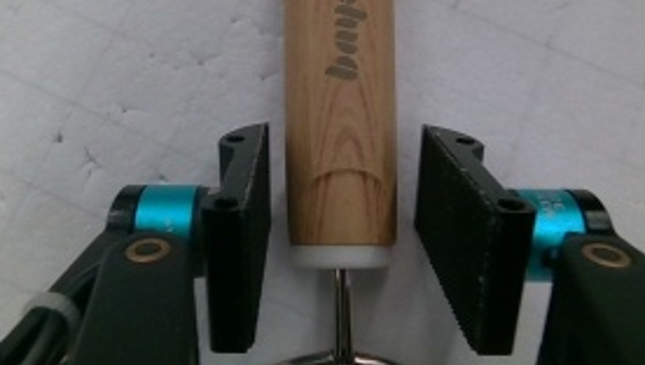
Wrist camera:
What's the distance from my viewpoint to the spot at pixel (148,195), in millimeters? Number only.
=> 76
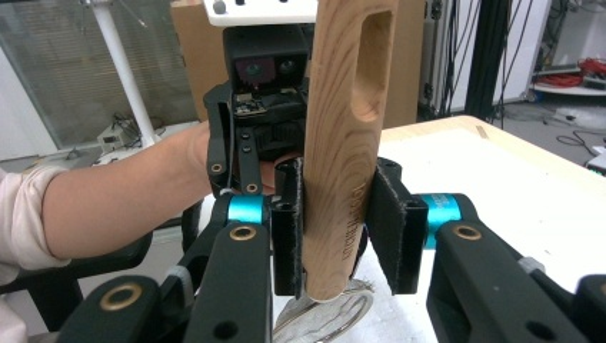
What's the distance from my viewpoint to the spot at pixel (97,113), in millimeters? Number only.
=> 2040
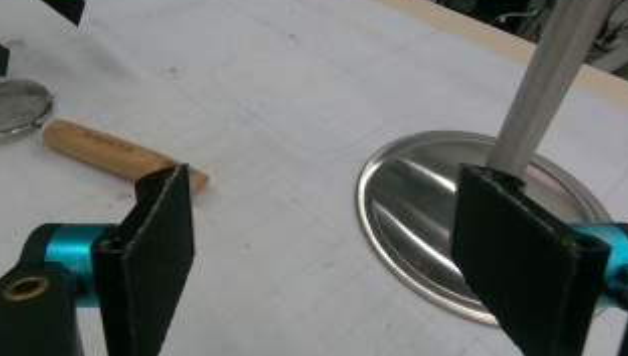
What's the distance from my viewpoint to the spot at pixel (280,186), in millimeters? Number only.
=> 268
